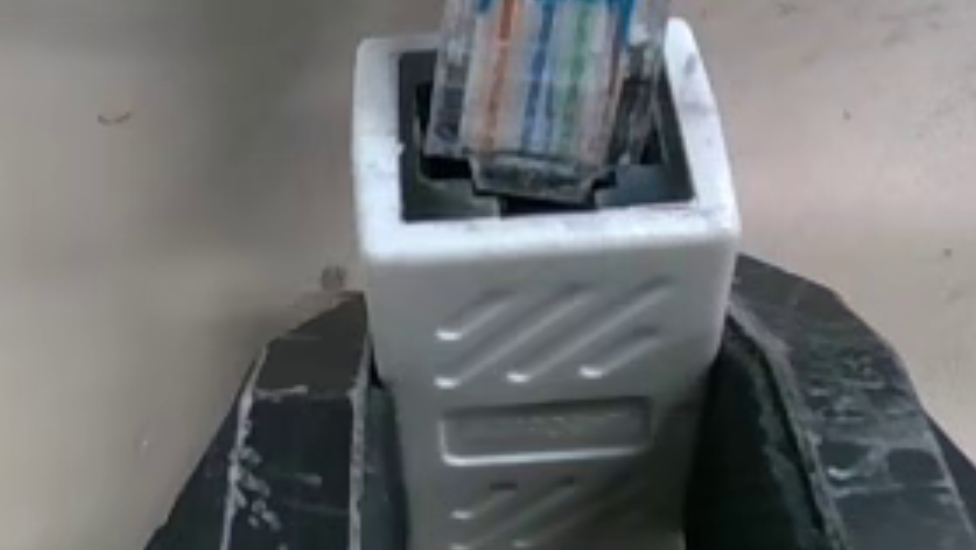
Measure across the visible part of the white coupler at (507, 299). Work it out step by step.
Actual size ~ 2.0 cm
Edge pixels: (369, 307), (729, 287)
Apparent size = sqrt((729 - 369)**2 + (307 - 287)**2) = 361 px
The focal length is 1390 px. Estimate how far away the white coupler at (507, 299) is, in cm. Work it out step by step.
Depth = focal length * actual size / apparent size = 1390 * 2.0 / 361 = 7.7 cm
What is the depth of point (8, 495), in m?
0.097
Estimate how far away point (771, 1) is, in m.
0.128
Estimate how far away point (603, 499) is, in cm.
8.8
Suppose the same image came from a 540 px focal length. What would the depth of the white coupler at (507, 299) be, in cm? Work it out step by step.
Depth = focal length * actual size / apparent size = 540 * 2.0 / 361 = 3.0 cm
